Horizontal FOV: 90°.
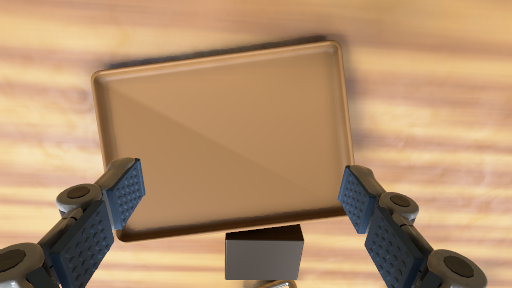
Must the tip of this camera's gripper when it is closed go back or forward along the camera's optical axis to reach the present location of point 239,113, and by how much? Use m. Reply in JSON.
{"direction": "forward", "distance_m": 0.113}

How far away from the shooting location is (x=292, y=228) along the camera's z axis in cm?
27.0

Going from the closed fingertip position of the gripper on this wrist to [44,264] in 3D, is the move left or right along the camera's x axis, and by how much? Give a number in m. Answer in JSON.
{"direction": "left", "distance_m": 0.057}

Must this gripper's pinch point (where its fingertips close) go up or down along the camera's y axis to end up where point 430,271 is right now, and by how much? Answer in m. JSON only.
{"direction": "down", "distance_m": 0.020}

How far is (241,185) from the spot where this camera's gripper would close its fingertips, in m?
0.118

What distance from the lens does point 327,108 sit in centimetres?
25.1

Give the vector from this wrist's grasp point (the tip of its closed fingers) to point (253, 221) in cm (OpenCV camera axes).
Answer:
(0.4, 5.8, 11.6)

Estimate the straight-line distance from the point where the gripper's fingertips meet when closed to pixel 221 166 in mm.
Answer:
119

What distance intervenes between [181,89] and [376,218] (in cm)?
20.9

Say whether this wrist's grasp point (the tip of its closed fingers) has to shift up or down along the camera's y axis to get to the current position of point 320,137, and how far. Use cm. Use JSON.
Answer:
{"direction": "up", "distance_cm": 2.5}

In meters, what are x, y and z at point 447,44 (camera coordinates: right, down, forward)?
(0.193, -0.100, 0.258)

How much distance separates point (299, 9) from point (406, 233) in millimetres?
216

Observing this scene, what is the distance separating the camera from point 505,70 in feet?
0.891

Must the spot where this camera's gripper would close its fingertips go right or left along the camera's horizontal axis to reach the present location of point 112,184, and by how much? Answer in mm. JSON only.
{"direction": "left", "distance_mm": 55}

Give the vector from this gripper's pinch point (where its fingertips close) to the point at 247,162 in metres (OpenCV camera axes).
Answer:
(-0.002, 0.000, 0.115)

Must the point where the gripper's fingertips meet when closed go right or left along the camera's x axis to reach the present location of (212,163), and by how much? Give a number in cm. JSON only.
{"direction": "left", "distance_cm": 3.7}

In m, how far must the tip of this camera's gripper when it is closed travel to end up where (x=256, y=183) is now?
0.118

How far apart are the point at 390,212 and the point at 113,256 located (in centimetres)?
38.9

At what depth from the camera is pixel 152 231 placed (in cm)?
25.7

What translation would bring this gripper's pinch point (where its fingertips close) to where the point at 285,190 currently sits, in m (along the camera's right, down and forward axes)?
(0.036, 0.028, 0.116)
